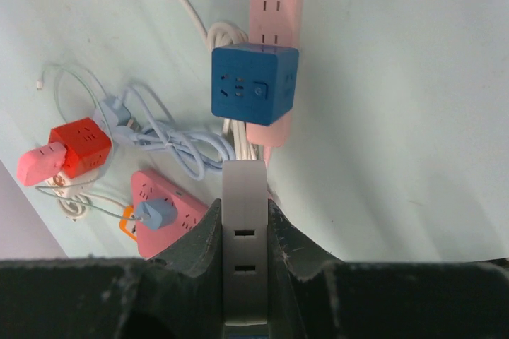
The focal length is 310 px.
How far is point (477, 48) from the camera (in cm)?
23.7
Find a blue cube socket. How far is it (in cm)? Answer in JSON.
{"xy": [254, 68], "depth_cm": 24.4}
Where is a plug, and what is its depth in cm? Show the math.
Position in the image: (155, 212)
Endpoints: (145, 201), (168, 224)
Apparent size = √((168 - 145)² + (224 - 201)²) = 33 px
Real size ≈ 4.5 cm
Distance = focal length × real size / apparent size = 310 × 4.5 / 33 = 42.3 cm
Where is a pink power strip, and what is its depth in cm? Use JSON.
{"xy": [274, 21], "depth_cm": 27.7}
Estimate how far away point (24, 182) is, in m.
0.396
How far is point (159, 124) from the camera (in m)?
0.415
